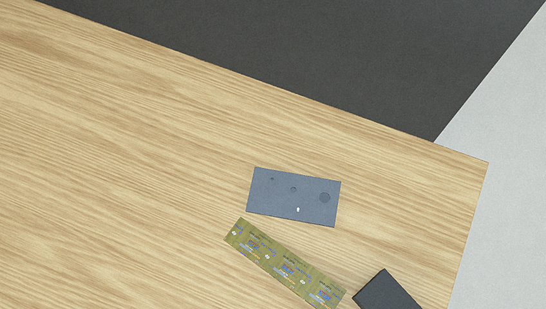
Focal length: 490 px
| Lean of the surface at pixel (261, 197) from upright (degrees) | 90 |
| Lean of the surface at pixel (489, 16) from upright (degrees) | 0 |
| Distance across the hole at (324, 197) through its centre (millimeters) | 18 |
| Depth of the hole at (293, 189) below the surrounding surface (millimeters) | 4 |
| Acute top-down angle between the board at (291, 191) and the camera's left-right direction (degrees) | 11 |
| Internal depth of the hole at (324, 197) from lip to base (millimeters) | 4 |
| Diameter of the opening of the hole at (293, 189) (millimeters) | 10 |
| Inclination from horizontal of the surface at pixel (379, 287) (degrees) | 0 |
